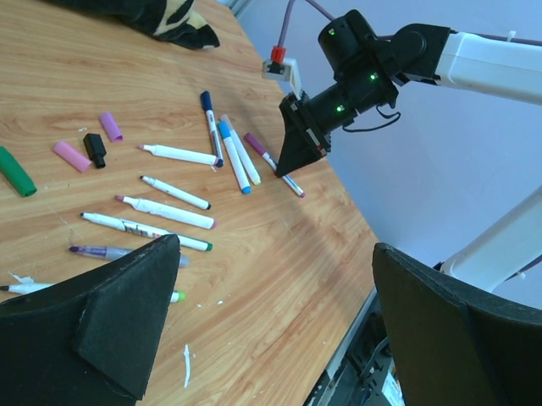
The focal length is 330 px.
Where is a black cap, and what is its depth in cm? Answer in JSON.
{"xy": [95, 147], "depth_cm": 30.8}
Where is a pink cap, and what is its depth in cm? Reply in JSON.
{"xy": [63, 148], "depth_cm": 28.8}
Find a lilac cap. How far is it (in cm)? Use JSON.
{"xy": [249, 139], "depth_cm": 53.9}
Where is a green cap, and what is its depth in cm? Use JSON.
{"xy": [13, 172], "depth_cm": 24.6}
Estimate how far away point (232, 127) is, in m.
0.508
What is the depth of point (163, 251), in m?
0.130
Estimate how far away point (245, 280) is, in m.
0.377
